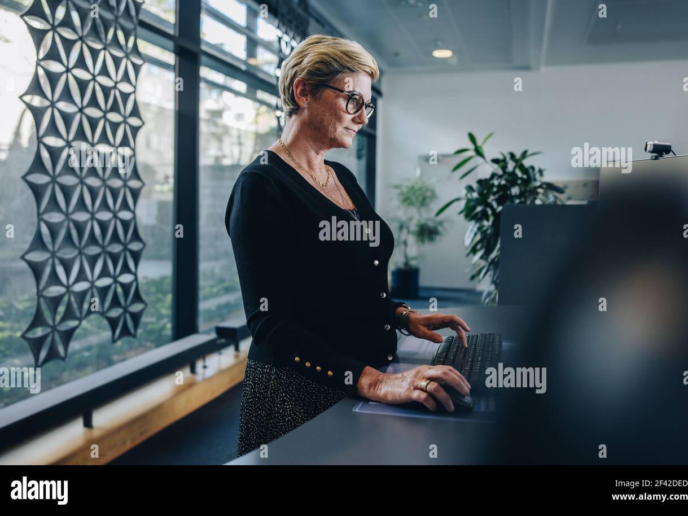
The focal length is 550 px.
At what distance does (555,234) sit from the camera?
2.22 m

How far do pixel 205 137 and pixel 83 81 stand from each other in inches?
53.0

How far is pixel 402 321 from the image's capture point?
1.35m

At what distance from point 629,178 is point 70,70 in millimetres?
2141

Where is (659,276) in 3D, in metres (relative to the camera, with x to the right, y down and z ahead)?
(0.57, 0.03, 1.00)

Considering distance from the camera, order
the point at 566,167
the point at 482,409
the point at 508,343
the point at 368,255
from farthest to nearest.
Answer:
the point at 566,167 > the point at 508,343 > the point at 368,255 > the point at 482,409

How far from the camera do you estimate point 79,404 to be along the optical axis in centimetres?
233

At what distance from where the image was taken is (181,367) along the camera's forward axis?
326 centimetres

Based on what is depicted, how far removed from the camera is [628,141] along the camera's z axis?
22.9 ft

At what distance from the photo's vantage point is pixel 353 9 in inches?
206

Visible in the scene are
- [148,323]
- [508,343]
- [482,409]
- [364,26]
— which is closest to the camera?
[482,409]

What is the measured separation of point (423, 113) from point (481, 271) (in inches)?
174

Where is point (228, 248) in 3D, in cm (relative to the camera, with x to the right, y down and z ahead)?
(-86, -7, 410)

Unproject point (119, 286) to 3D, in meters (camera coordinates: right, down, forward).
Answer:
(-1.07, 0.14, 2.64)

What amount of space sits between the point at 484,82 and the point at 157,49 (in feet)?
18.0

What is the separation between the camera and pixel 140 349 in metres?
3.02

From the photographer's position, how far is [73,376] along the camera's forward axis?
253 centimetres

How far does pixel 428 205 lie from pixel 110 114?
5409 mm

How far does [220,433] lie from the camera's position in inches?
115

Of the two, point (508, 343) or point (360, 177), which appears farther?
point (360, 177)

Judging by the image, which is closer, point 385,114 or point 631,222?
point 631,222

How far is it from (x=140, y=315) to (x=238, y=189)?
1999 millimetres
